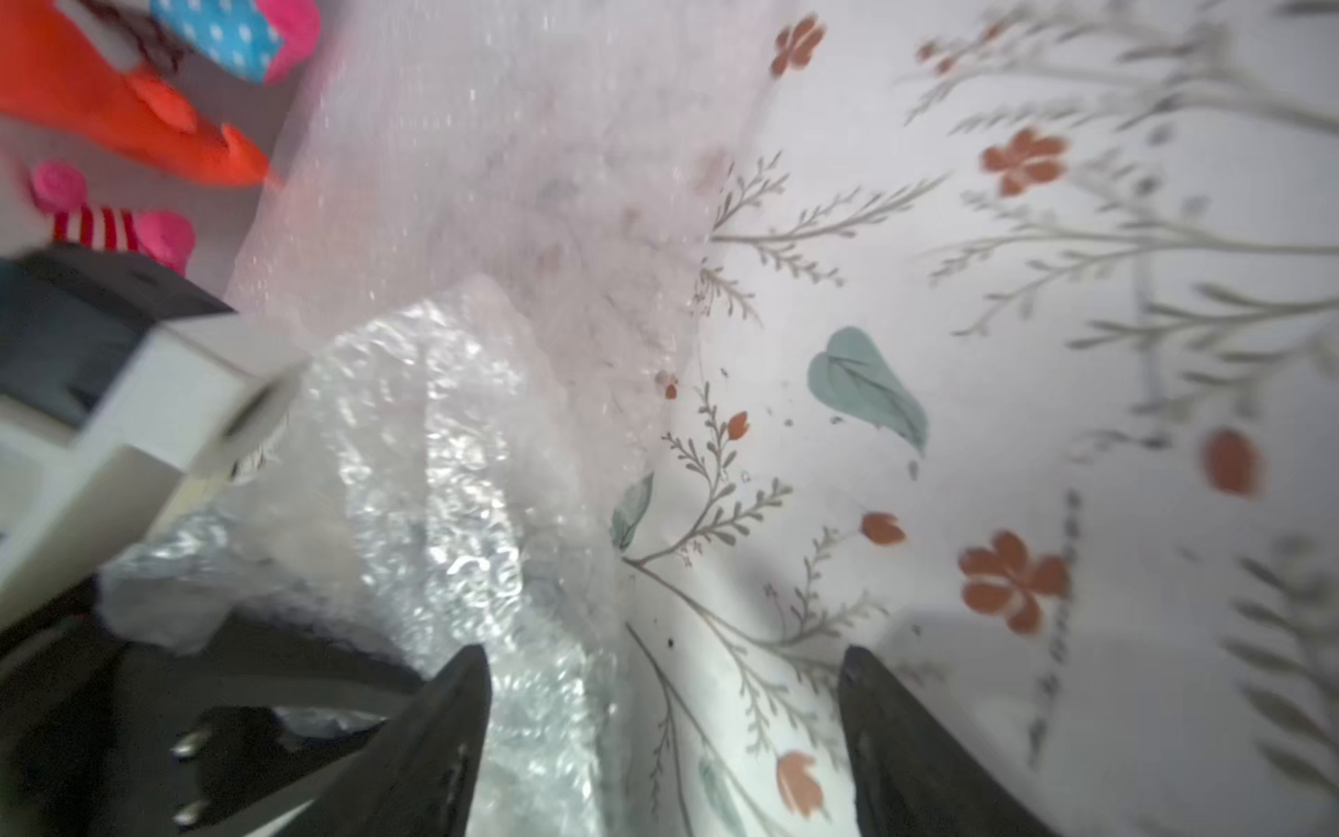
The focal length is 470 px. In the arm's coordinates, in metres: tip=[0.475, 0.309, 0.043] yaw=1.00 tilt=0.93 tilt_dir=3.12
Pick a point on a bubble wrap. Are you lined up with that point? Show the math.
Bubble wrap: at (415, 533)
Going straight down, the gripper lands at: (731, 655)
Gap right in the image ≈ -0.063 m
Gap up in the image ≈ 0.027 m
Image right, in the arm's axes = (cos(yaw), sin(yaw)) = (cos(1.00), sin(1.00)) = (0.540, 0.841)
Image up, in the arm's axes = (-sin(yaw), cos(yaw)) = (-0.841, 0.540)
Move = gap right × image right + gap up × image up = -0.063 × (0.540, 0.841) + 0.027 × (-0.841, 0.540) = (-0.057, -0.038) m
Goal = tip + move = (0.475, 0.309) + (-0.057, -0.038) = (0.418, 0.271) m
Distance to move = √((-0.057)² + (-0.038)²) = 0.069 m
Lined up (within 0.02 m)? 0.069 ≥ 0.02, so no
